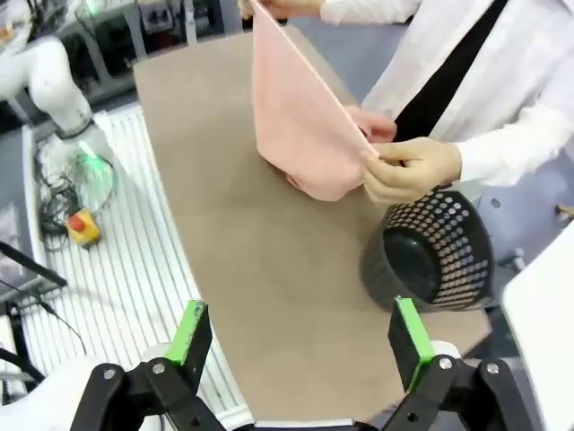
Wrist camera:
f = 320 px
Query: What distance is the surface at 66,183 from the camera at in centimeters? Roughly is fine.
Result: approx. 82 cm
Query: Measure the straight-line distance from the surface at 237,61 to the surface at 66,183. Give it in centimeters. Roughly is fine.
Result: approx. 65 cm
Query: Find the depth of the surface at 210,49. Give it in centimeters. Roughly is fine.
Result: approx. 95 cm
Query: The surface at 248,183 vs the surface at 374,239: how much deeper into the scene is the first in centimeters? Roughly is fine.
Result: approx. 14 cm
Query: what is distance of the surface at 145,342 to the camera
Give it in centimeters. Roughly is fine.
Result: approx. 71 cm
Query: From the camera's point of view, is the surface at 524,337 or the surface at 237,61 farther away?
Result: the surface at 237,61
